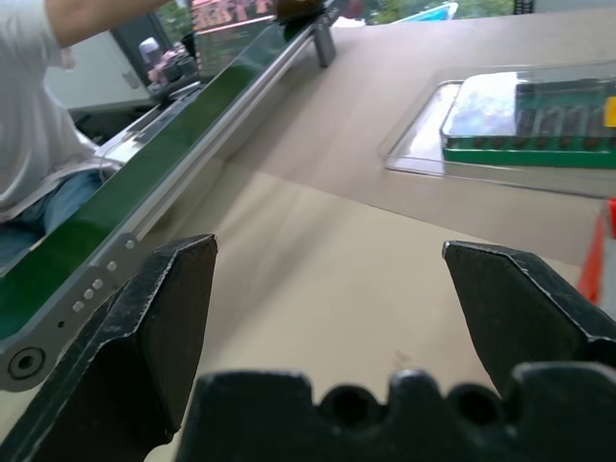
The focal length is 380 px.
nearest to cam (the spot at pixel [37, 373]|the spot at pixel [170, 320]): the spot at pixel [170, 320]
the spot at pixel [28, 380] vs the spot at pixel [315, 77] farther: the spot at pixel [315, 77]
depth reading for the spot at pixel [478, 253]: 8.5 cm
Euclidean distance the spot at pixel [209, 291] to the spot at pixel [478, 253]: 6.5 cm
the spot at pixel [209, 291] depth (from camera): 9.6 cm
